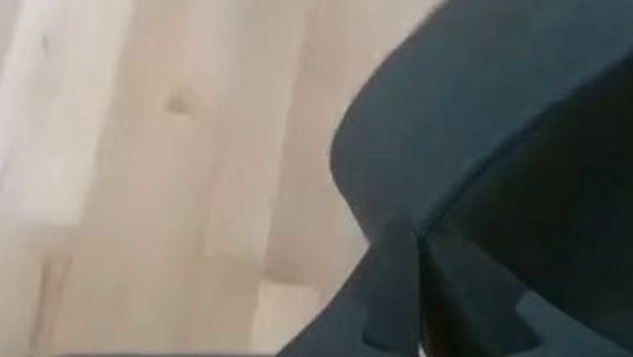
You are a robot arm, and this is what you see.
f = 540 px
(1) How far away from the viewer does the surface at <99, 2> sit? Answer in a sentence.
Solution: In camera coordinates, the surface at <99, 2> has a depth of 456 mm.
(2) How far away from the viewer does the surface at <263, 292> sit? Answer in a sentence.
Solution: In camera coordinates, the surface at <263, 292> has a depth of 395 mm.
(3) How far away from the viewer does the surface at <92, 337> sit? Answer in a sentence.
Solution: In camera coordinates, the surface at <92, 337> has a depth of 399 mm.
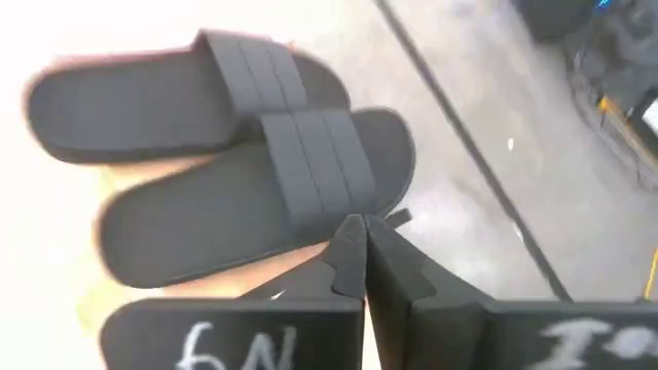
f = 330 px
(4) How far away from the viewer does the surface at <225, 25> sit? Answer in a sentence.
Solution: In camera coordinates, the surface at <225, 25> has a depth of 513 mm.
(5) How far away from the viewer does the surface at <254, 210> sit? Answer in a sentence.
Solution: In camera coordinates, the surface at <254, 210> has a depth of 234 mm.
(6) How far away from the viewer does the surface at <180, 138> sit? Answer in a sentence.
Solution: In camera coordinates, the surface at <180, 138> has a depth of 251 mm.
